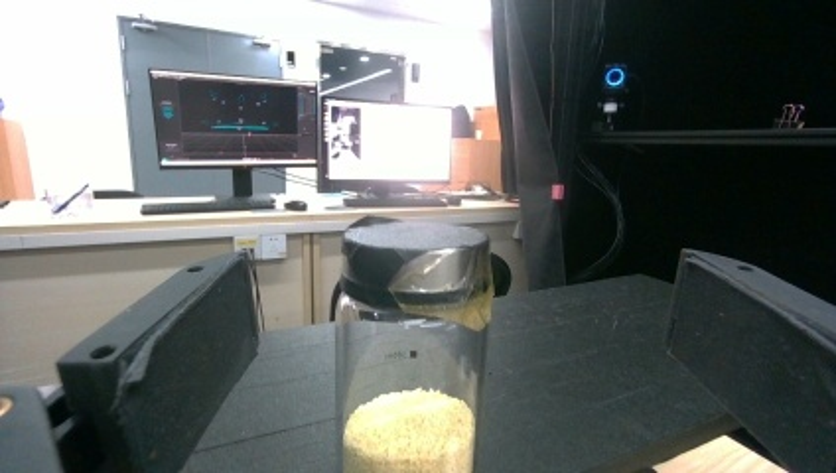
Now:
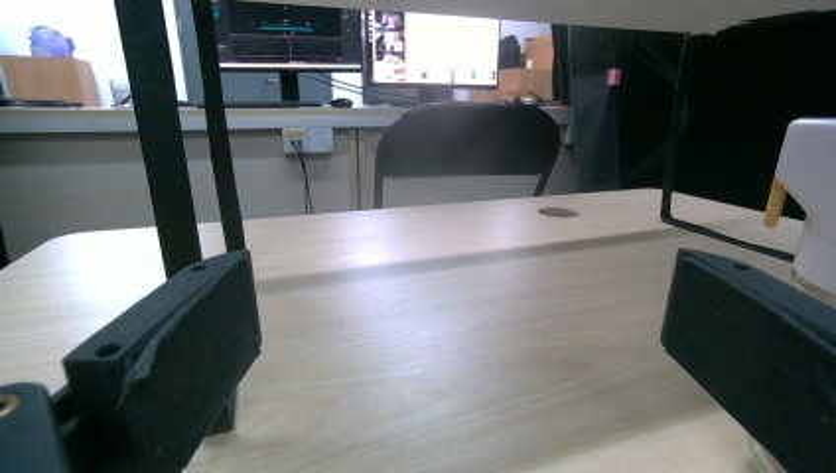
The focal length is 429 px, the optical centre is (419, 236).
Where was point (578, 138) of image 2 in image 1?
[527, 241]
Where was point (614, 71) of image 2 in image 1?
[557, 187]
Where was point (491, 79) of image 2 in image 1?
[444, 175]
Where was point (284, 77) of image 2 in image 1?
[237, 173]
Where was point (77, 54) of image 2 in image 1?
[6, 114]
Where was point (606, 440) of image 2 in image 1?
out of view
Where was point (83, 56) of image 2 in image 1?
[13, 118]
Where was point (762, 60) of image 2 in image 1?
[684, 189]
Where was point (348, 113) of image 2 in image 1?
[302, 218]
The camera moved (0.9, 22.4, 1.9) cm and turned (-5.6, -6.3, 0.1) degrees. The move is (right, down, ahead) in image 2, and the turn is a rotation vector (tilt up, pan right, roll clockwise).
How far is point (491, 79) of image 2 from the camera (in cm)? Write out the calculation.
Match in image 1: (444, 175)
Lens distortion: small
With the camera's turn undone = (444, 175) rotated by (5.6, 6.3, -0.1) degrees = (493, 130)
Parallax in y = 130 − 79 = 51 px
Pixels from centre = 130 − 236 = -106 px
Depth = (focal length × move down − pixels from centre × move ahead) / parallax = (429 × 22.4 − (-106) × 1.9) / 51 = (9609.6 − (-201.4)) / 51 = 9811 / 51 = 192.4 cm
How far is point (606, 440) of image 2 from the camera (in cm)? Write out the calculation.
Match in image 1: out of view, so can't triangulate
Estimated depth ≈ 17.9 cm
